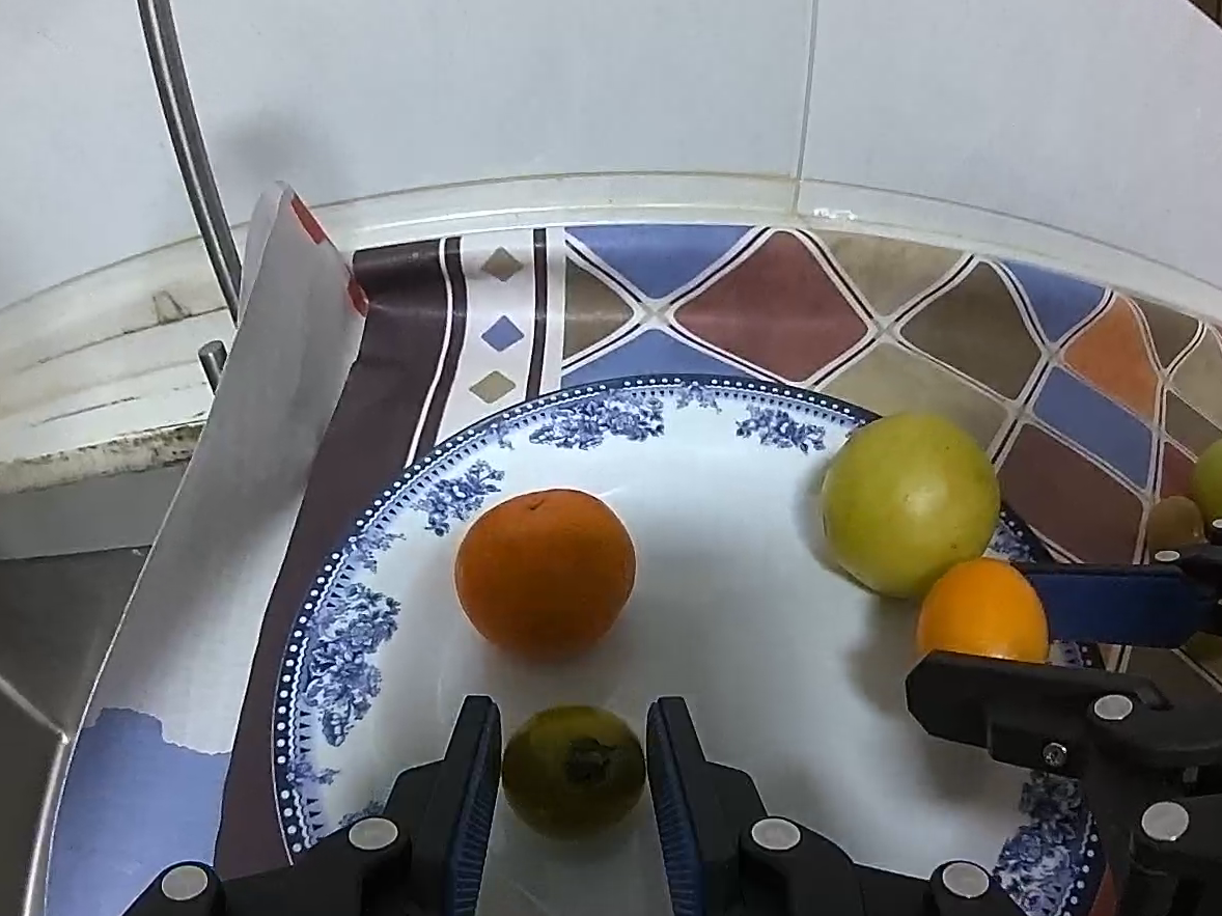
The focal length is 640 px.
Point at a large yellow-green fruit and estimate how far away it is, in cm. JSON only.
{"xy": [911, 497], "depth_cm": 14.0}
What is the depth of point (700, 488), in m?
0.193
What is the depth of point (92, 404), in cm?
26.6
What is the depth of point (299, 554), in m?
0.189
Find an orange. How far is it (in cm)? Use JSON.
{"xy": [548, 566], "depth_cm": 13.9}
